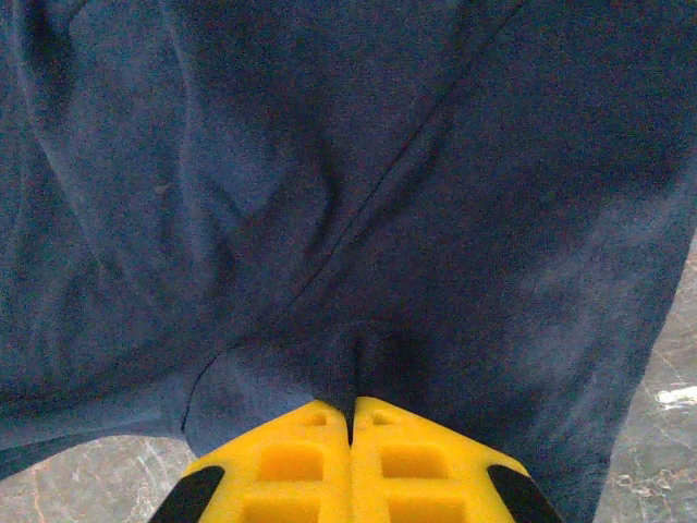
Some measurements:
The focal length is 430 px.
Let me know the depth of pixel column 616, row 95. 124 millimetres
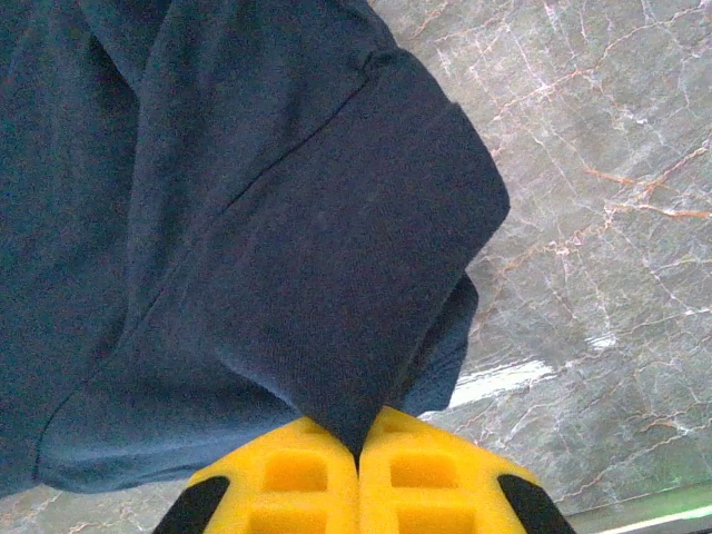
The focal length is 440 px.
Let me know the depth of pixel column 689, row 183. 183 millimetres
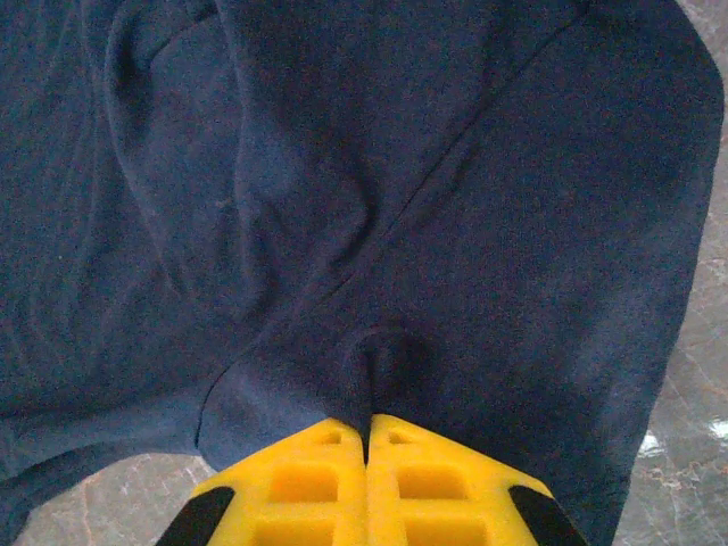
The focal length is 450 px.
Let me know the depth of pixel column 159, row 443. 240 millimetres
